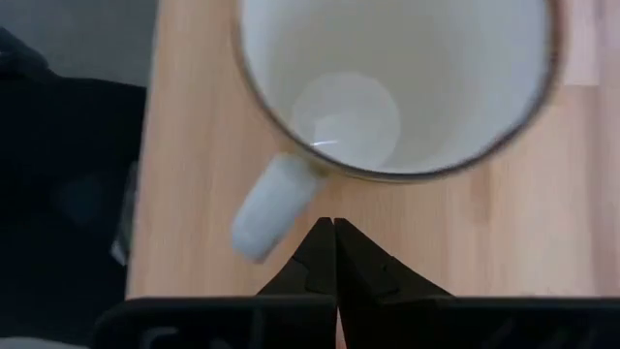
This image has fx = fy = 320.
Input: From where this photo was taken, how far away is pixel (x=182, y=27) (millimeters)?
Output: 199 mm
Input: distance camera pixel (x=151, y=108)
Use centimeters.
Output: 19.3 cm
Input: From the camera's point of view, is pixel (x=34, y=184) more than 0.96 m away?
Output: no
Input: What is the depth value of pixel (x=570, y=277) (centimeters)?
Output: 33.9 cm
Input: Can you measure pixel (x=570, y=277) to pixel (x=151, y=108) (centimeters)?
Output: 43.9 cm
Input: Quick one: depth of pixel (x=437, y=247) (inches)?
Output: 13.3 in
